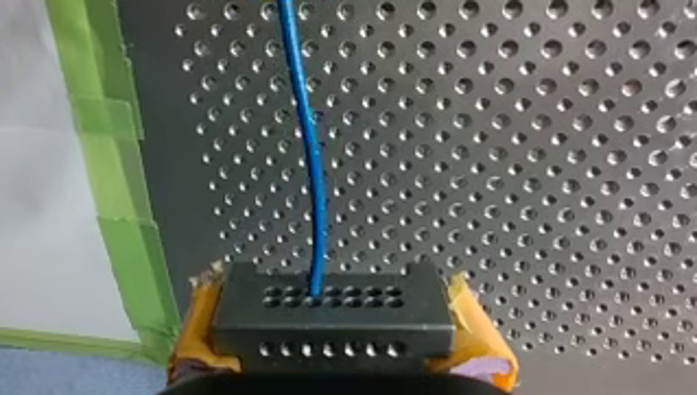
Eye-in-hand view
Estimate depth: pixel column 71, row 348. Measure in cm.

54.6

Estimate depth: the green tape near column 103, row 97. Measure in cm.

38.5

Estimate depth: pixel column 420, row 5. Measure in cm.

32.6

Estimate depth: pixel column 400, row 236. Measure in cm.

41.0

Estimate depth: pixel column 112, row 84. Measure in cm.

37.9

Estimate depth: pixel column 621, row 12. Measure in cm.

31.4

